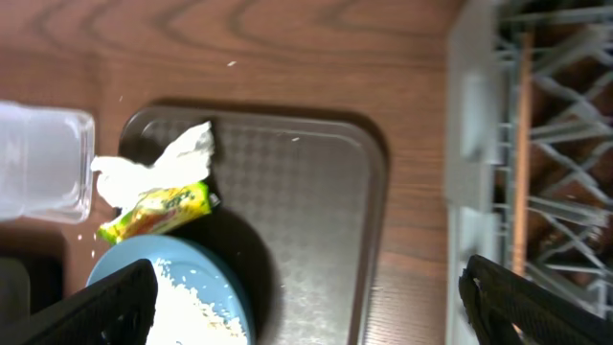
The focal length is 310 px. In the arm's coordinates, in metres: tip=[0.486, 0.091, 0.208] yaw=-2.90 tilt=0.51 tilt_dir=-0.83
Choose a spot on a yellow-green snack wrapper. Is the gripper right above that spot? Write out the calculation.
Yellow-green snack wrapper: at (167, 207)
Spot straight below the gripper: (361, 210)
Offset right in the picture ≈ -0.210 m
Offset up in the picture ≈ -0.003 m
Picture right, in the arm's axes = (cos(yaw), sin(yaw)) = (cos(-2.90), sin(-2.90)) = (-0.971, -0.239)
Picture up, in the arm's axes = (-sin(yaw), cos(yaw)) = (0.239, -0.971)
Move = offset right · picture right + offset up · picture up = -0.210 · (-0.971, -0.239) + (-0.003) · (0.239, -0.971) = (0.203, 0.053) m
Goal = tip + move = (0.486, 0.091) + (0.203, 0.053) = (0.689, 0.144) m
Distance to move = √(0.203² + 0.053²) = 0.210 m
Lined up (within 0.02 m)? 0.210 ≥ 0.02, so no
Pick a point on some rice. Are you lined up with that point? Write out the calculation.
Rice: at (188, 325)
Spot straight below the gripper: (361, 210)
Offset right in the picture ≈ -0.194 m
Offset up in the picture ≈ -0.138 m
Picture right, in the arm's axes = (cos(yaw), sin(yaw)) = (cos(-2.90), sin(-2.90)) = (-0.971, -0.239)
Picture up, in the arm's axes = (-sin(yaw), cos(yaw)) = (0.239, -0.971)
Move = offset right · picture right + offset up · picture up = -0.194 · (-0.971, -0.239) + (-0.138) · (0.239, -0.971) = (0.155, 0.180) m
Goal = tip + move = (0.486, 0.091) + (0.155, 0.180) = (0.641, 0.271) m
Distance to move = √(0.155² + 0.180²) = 0.238 m
Lined up (within 0.02 m)? 0.238 ≥ 0.02, so no
